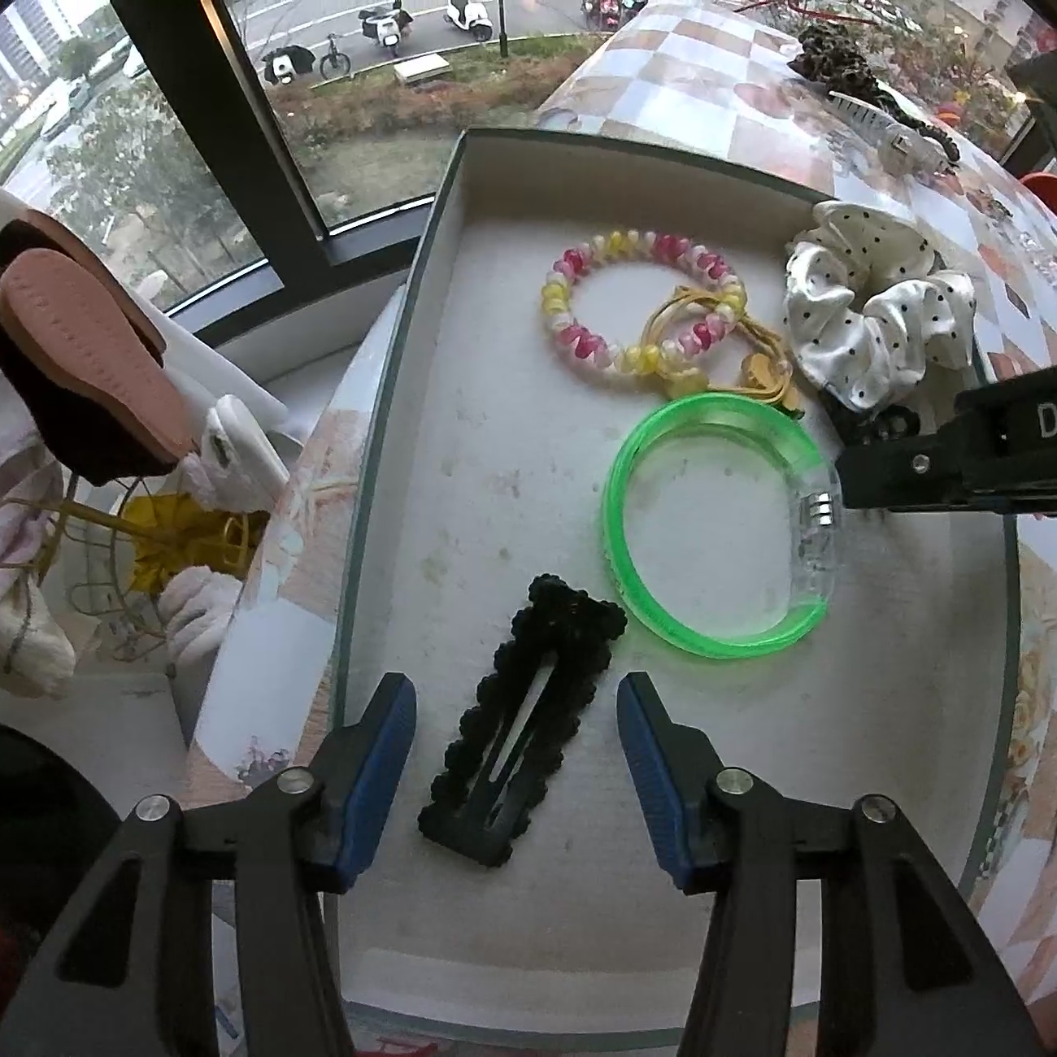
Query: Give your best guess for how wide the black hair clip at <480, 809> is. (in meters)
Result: Around 0.027 m, I'd say.
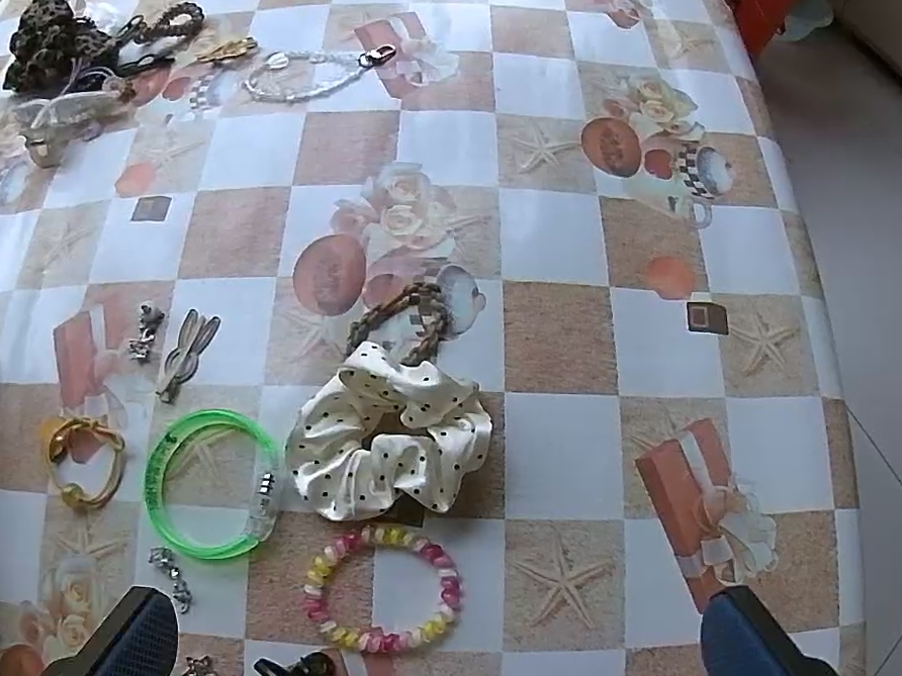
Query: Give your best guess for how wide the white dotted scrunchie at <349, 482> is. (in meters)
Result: Around 0.083 m, I'd say.
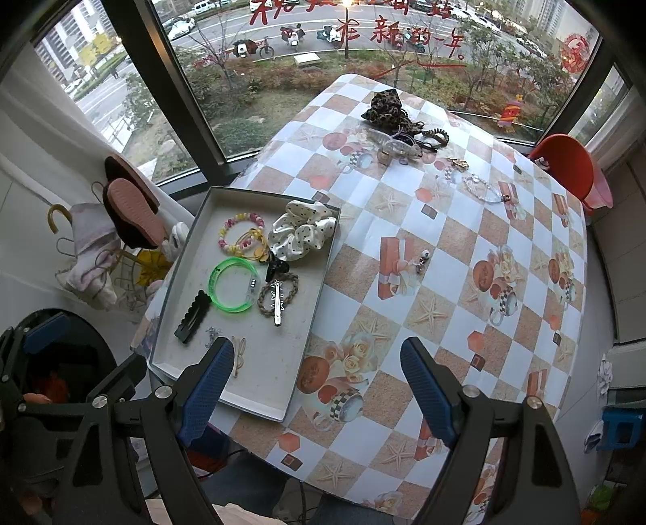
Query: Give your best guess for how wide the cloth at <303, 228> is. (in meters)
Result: Around 0.096 m, I'd say.
